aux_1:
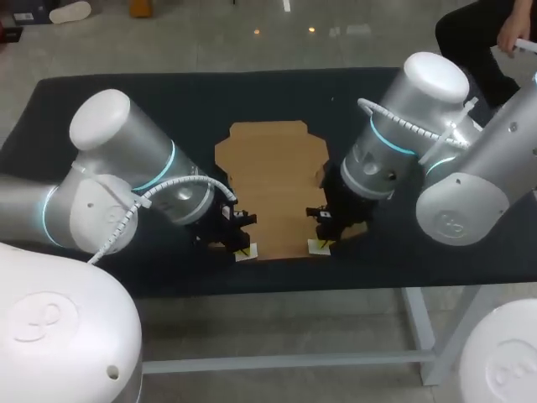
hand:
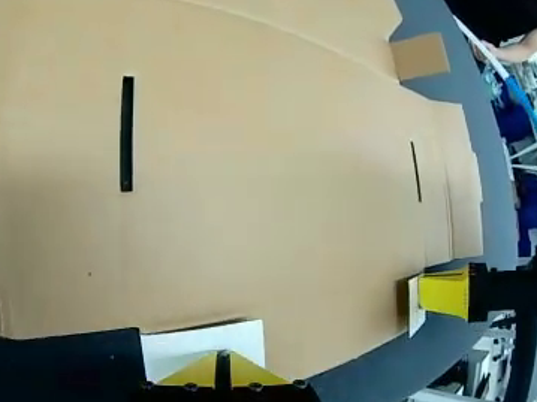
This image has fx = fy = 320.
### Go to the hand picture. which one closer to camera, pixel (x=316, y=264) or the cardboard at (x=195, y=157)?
The cardboard at (x=195, y=157), I think.

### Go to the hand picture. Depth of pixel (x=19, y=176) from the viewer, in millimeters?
Roughly 76 mm.

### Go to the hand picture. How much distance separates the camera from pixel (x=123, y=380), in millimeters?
Pixel (x=123, y=380) sits about 83 mm away.

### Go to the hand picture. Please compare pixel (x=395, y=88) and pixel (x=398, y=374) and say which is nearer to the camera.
The closer one is pixel (x=398, y=374).

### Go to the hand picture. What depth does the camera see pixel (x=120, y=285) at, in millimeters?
Roughly 89 mm from the viewpoint.

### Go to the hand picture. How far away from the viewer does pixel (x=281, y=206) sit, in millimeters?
Somewhere near 132 mm.

